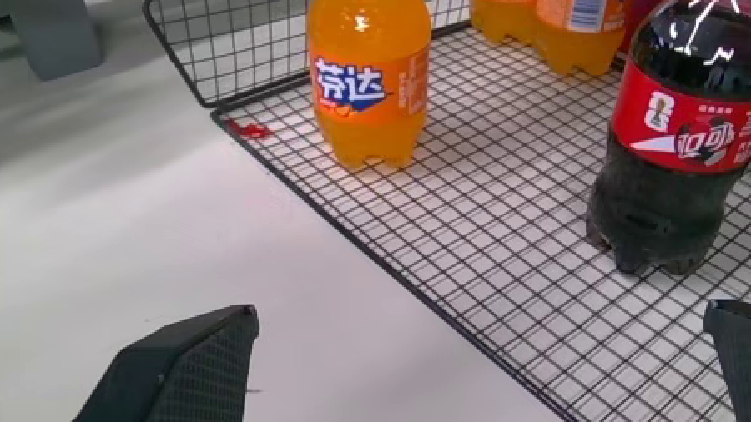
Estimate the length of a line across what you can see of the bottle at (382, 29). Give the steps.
True span ≈ 5.9 cm
Opposite edges: (309, 29), (431, 29)
Apparent span = 431 - 309 = 122 px
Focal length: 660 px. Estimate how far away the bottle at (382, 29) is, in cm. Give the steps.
Depth = focal length * true span / apparent span = 660 * 5.9 / 122 = 31.9 cm
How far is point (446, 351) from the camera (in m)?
0.28
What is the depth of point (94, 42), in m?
0.42
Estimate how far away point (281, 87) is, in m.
0.42
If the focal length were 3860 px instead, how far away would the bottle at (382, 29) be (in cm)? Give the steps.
Depth = focal length * true span / apparent span = 3860 * 5.9 / 122 = 186.7 cm
